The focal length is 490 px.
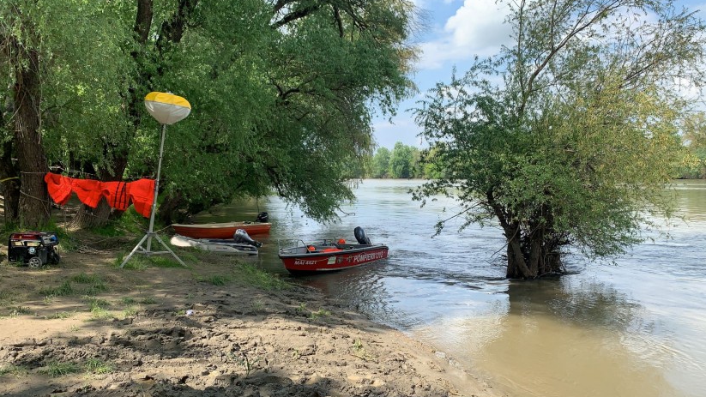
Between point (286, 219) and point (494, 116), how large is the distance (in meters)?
20.5

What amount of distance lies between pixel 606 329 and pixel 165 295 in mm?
8123

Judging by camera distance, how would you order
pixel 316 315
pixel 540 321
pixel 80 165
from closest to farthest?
1. pixel 316 315
2. pixel 540 321
3. pixel 80 165

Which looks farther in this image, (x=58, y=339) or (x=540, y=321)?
(x=540, y=321)

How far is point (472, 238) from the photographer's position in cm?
2307

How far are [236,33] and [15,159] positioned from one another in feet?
19.2

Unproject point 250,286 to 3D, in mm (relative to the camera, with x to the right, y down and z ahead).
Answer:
(-2079, 1783, 9845)

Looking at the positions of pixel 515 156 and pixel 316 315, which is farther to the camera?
pixel 515 156

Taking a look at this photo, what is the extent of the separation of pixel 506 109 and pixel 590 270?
253 inches

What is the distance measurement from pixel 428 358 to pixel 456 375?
0.56 m

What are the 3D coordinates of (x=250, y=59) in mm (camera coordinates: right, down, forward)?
(-2557, -3449, 12107)

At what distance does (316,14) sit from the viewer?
1556cm

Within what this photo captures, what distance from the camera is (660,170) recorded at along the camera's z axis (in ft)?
37.0

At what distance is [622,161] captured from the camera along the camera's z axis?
11146mm

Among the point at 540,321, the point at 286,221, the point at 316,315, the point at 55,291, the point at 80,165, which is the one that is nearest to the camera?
the point at 55,291

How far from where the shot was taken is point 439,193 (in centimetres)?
1362

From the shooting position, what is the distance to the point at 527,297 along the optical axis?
473 inches

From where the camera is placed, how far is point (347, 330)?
24.7ft

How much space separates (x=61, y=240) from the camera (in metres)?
10.2

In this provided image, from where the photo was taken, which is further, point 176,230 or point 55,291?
point 176,230

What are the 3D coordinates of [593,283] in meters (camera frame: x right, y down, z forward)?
(6.79, 2.40, 13.86)

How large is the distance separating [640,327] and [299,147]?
36.2 feet

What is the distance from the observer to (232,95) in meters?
11.5
